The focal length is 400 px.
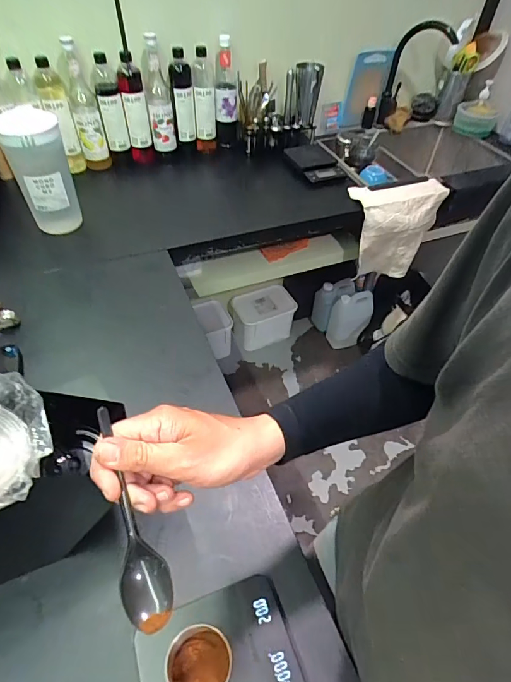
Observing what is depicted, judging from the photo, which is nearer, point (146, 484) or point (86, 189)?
point (146, 484)

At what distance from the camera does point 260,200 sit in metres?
1.117

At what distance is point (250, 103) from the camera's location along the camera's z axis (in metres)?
1.175

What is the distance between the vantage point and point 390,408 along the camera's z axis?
37.7 cm

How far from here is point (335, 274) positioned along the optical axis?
185.1 centimetres

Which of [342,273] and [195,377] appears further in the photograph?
[342,273]

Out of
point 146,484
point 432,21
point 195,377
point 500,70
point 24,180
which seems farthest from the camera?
point 500,70

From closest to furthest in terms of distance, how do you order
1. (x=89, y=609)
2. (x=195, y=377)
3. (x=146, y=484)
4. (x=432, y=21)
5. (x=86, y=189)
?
1. (x=146, y=484)
2. (x=89, y=609)
3. (x=195, y=377)
4. (x=86, y=189)
5. (x=432, y=21)

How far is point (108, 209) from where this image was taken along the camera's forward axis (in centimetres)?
109.8

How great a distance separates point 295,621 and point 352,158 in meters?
1.259

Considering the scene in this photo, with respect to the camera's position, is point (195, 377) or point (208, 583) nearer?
point (208, 583)

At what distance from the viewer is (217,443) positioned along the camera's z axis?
0.979 feet

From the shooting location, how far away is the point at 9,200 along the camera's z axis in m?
1.025

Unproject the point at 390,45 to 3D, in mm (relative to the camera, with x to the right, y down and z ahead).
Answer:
(417, -914, 1224)

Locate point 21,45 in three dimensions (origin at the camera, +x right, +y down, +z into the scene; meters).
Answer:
(-0.520, -0.654, 0.878)

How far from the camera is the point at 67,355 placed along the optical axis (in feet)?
2.245

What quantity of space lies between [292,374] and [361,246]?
798mm

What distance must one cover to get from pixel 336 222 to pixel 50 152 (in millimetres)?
717

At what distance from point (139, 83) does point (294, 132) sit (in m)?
0.471

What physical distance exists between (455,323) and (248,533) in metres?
0.397

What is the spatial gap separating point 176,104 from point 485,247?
42.28 inches

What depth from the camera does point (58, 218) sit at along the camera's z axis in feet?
2.984

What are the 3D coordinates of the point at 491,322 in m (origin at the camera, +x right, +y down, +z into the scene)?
(0.135, -0.011, 0.227)
